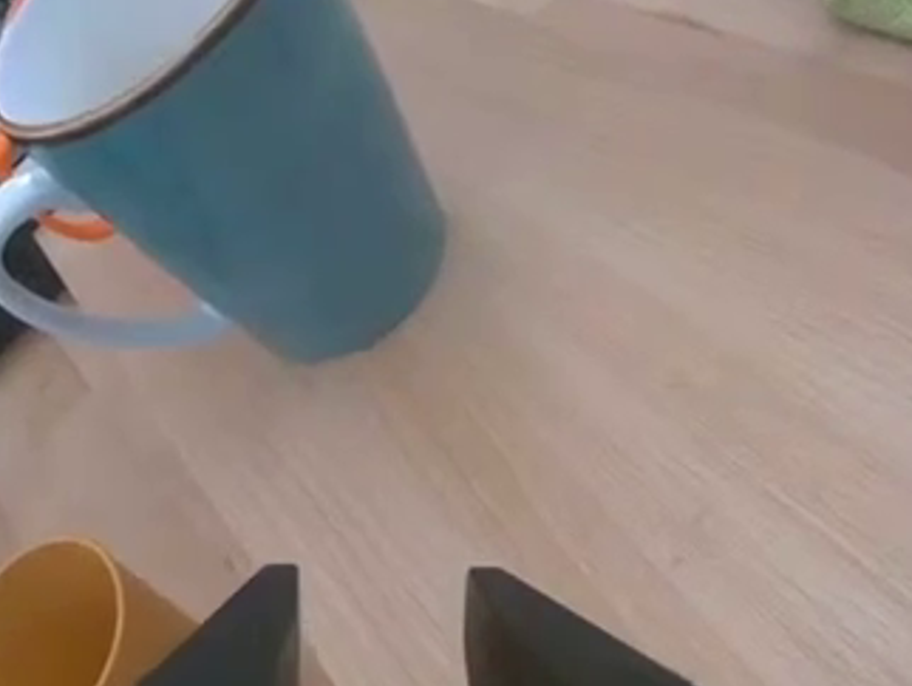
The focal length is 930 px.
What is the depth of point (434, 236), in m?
0.294
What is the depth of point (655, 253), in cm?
26.2
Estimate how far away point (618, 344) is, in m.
0.254
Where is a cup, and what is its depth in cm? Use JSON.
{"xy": [188, 94], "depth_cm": 20.6}
